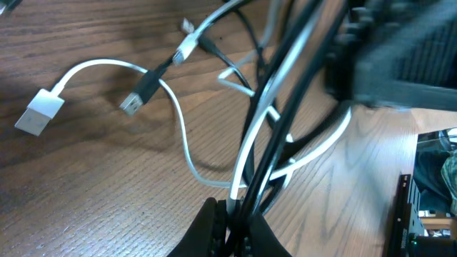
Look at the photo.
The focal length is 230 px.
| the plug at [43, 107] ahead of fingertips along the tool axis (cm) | 6.0 |
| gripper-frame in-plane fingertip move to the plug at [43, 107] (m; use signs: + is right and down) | -0.113, -0.022 |
